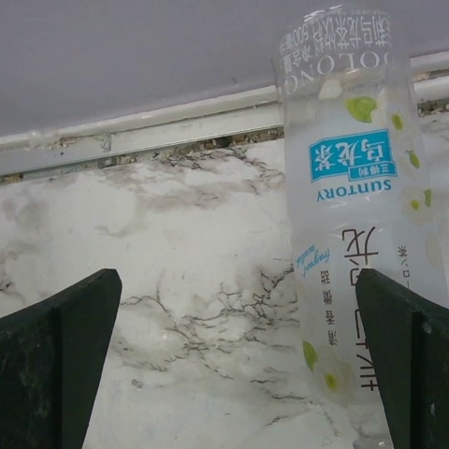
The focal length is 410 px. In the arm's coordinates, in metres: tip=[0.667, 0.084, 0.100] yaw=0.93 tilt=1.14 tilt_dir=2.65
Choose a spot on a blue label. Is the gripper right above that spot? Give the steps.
Blue label: at (354, 156)
Where the gripper would land: (287, 292)
Gap right in the image ≈ 0.045 m
Gap up in the image ≈ 0.047 m
Image right, in the arm's axes = (cos(yaw), sin(yaw)) = (cos(0.93), sin(0.93)) = (0.598, 0.802)
Image up, in the arm's axes = (-sin(yaw), cos(yaw)) = (-0.802, 0.598)
Move = gap right * image right + gap up * image up = 0.045 * (0.598, 0.802) + 0.047 * (-0.802, 0.598) = (-0.011, 0.064) m
New position = tip + move = (0.667, 0.084) + (-0.011, 0.064) = (0.656, 0.148) m
Length of the move = sqrt((-0.011)^2 + 0.064^2) = 0.065 m
Lined up (within 0.02 m)? 0.065 >= 0.02, so no
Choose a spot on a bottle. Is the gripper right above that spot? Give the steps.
Bottle: at (360, 194)
Where the gripper would land: (287, 292)
Gap right in the image ≈ 0.046 m
Gap up in the image ≈ 0.032 m
Image right, in the arm's axes = (cos(yaw), sin(yaw)) = (cos(0.93), sin(0.93)) = (0.598, 0.802)
Image up, in the arm's axes = (-sin(yaw), cos(yaw)) = (-0.802, 0.598)
Move = gap right * image right + gap up * image up = 0.046 * (0.598, 0.802) + 0.032 * (-0.802, 0.598) = (0.002, 0.056) m
New position = tip + move = (0.667, 0.084) + (0.002, 0.056) = (0.669, 0.140) m
Length of the move = sqrt(0.002^2 + 0.056^2) = 0.056 m
Lined up (within 0.02 m)? 0.056 >= 0.02, so no
